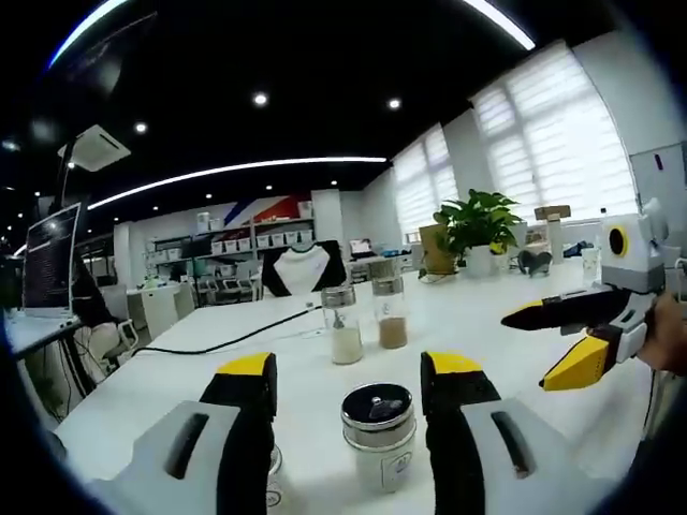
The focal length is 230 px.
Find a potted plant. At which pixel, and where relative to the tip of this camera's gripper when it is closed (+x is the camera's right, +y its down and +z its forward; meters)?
[478,220], offset (0.486, -0.183, 0.632)

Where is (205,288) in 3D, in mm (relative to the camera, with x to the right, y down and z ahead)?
(-3001, 673, 3955)

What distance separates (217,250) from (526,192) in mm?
5612

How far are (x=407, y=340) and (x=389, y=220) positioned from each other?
14.860 feet

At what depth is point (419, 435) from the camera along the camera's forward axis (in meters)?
0.156

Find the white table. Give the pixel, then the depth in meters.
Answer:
(322, 376), 0.303 meters

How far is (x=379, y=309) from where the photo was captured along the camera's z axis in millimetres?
373

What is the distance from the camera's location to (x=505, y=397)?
0.166 m

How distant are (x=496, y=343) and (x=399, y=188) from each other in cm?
422.2

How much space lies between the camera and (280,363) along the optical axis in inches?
13.86

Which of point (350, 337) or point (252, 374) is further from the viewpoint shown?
point (350, 337)

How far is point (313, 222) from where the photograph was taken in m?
5.239

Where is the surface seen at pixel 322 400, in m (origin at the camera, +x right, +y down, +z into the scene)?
(-0.035, 0.181, 0.239)

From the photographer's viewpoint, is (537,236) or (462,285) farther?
(537,236)

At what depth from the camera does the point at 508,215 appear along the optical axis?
702 millimetres

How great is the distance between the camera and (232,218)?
4875 mm

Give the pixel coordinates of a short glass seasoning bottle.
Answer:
(378, 438)

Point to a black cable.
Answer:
[215,348]

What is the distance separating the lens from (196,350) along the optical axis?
39.7 centimetres

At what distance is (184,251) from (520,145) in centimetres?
492.3

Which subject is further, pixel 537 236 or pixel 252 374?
pixel 537 236
